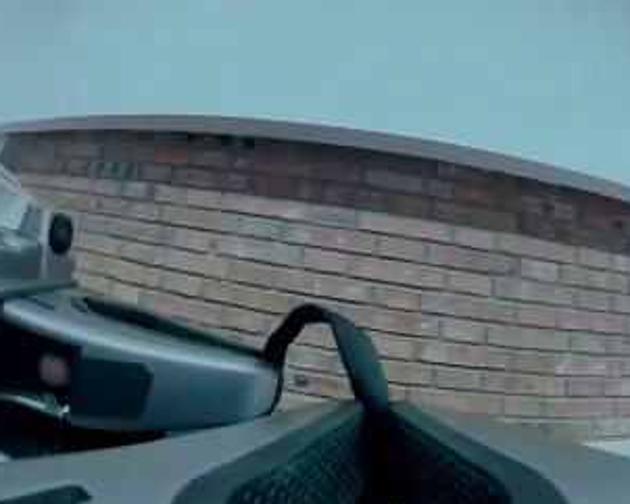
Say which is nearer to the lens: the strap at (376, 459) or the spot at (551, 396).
strap at (376, 459)
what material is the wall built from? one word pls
Brick
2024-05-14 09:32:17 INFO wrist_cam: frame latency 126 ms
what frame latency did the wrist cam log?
The wrist cam logged a frame latency of 126 ms.
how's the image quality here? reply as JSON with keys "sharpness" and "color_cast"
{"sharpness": "soft", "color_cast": "blue-green"}
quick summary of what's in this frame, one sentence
A tilted wide-angle view of a brick wall under a pale blue-green area, with grey and black equipment and a black strap loop in the foreground.
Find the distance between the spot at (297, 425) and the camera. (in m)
0.090
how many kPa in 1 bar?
1 bar is 100 kPa.
